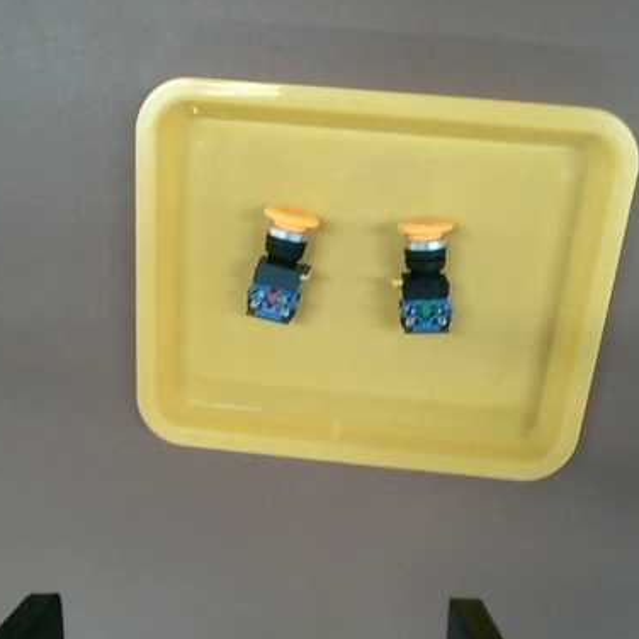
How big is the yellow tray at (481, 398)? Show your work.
True size ≈ 33.3 cm
Opposite edges: (137, 259), (610, 298)
Apparent size = √((610 - 137)² + (298 - 259)²) = 475 px
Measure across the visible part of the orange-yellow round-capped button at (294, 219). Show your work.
True size ≈ 3.7 cm
Opposite edges: (265, 215), (319, 224)
Apparent size = √((319 - 265)² + (224 - 215)²) = 55 px
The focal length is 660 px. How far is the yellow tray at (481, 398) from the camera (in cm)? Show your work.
Distance = focal length · true size / apparent size = 660 · 33.3 / 475 = 46.3 cm
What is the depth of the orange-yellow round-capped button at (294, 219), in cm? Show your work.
Distance = focal length · true size / apparent size = 660 · 3.7 / 55 = 44.4 cm
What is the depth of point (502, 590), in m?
0.56
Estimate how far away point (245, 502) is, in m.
0.56
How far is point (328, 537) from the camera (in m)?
0.56
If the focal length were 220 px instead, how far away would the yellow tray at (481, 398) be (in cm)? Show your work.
Distance = focal length · true size / apparent size = 220 · 33.3 / 475 = 15.4 cm
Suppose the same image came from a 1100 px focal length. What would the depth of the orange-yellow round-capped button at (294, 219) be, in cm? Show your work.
Distance = focal length · true size / apparent size = 1100 · 3.7 / 55 = 74.0 cm
